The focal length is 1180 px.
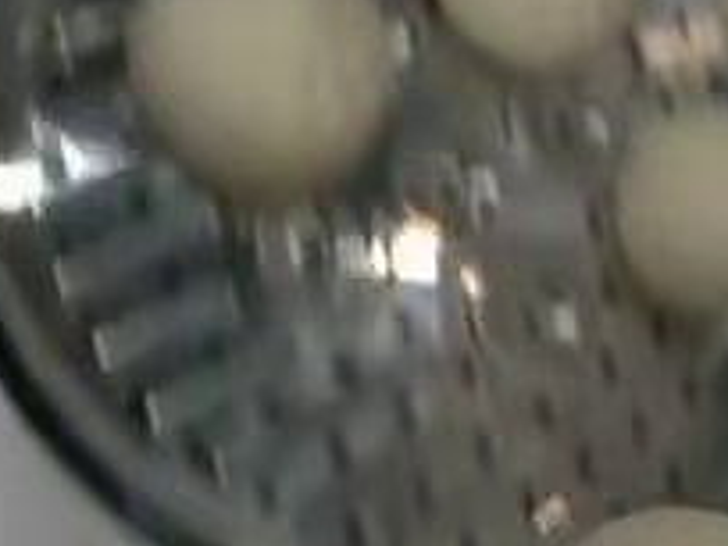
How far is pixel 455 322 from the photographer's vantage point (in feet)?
1.260

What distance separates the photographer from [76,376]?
319 mm

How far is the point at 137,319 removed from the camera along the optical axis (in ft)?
1.186

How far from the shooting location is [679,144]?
15.70 inches

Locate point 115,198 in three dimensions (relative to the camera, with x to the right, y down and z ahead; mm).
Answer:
(-69, -20, 371)

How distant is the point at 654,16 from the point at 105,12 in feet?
0.600

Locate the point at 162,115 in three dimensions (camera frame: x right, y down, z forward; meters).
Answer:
(-0.055, -0.044, 0.371)

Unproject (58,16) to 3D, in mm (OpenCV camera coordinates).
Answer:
(-85, -73, 384)

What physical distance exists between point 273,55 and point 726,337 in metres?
0.175

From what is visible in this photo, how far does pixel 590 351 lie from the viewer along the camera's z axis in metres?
0.391

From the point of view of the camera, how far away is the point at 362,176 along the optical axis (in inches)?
15.40

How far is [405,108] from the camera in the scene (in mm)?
403

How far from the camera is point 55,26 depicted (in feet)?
1.255

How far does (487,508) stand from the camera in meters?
0.368

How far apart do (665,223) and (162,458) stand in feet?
0.594
